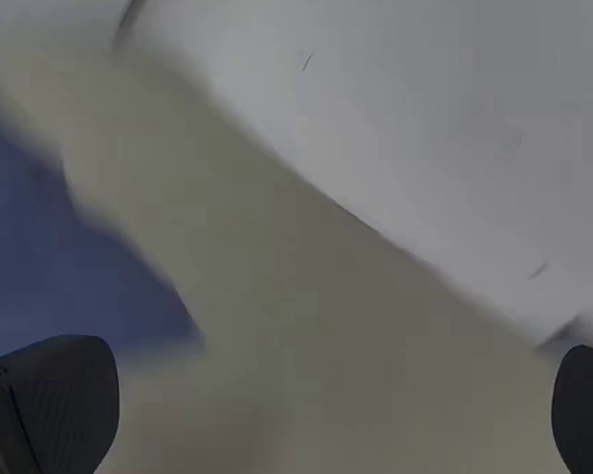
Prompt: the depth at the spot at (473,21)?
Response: 84.6 centimetres

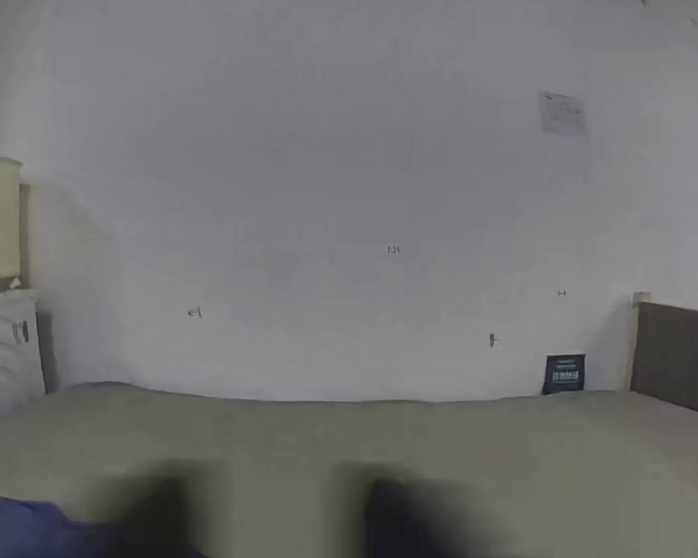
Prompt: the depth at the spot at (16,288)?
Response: 103.2 centimetres

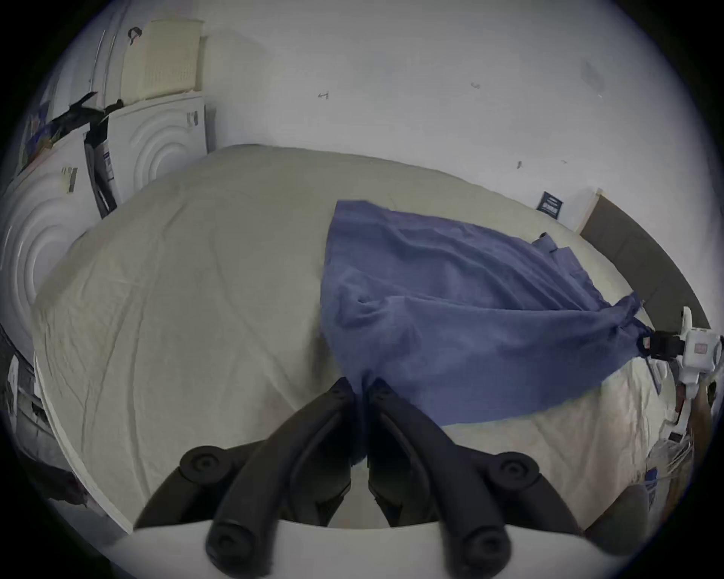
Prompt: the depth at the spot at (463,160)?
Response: 80.2 centimetres

